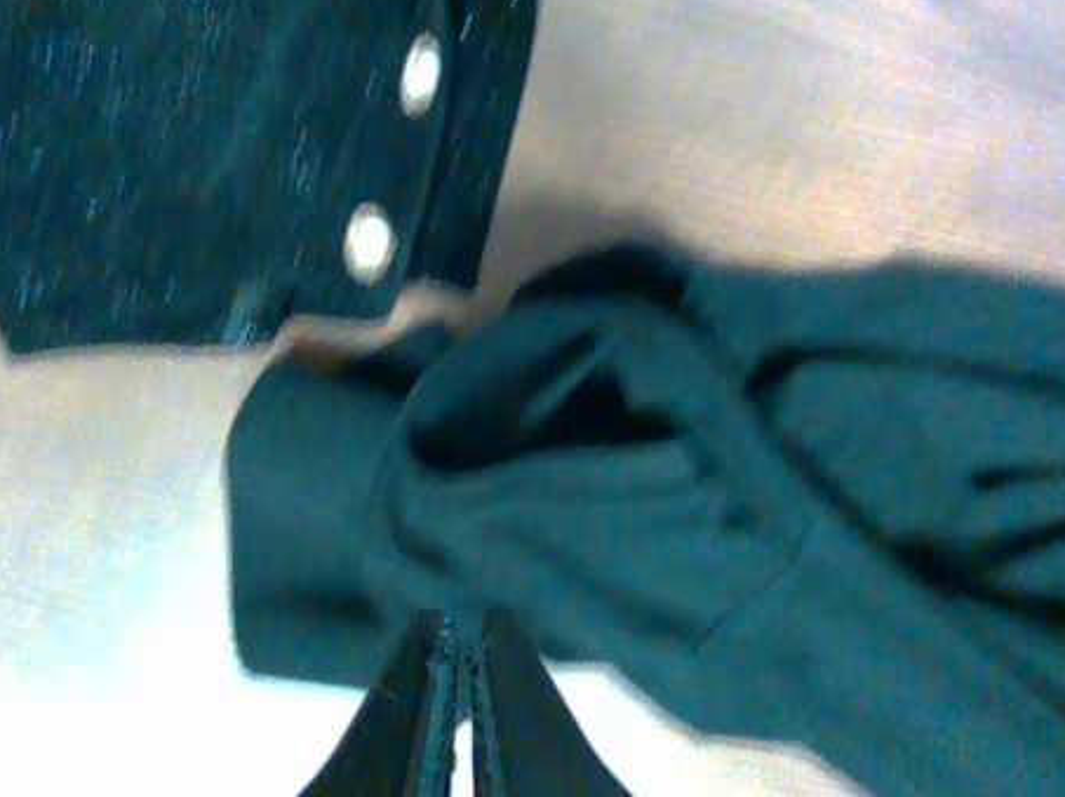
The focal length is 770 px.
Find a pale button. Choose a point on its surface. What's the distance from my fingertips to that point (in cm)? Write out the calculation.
Where the fingertips would meet: pixel (443, 645), depth ≈ 9.5 cm
Pale button: pixel (367, 233), depth ≈ 27.5 cm
Forward = object depth - fingertip depth = 27.5 - 9.5 = 18.0 cm
Right of the fingertips ≈ -2.9 cm
Down from the fingertips ≈ -8.4 cm
Straight-line distance = √(forward² + right² + down²) = √(18.0² + (-2.9)² + (-8.4)²) = 20.1 cm
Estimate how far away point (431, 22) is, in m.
0.291
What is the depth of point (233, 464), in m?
0.306
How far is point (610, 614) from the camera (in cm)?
29.0
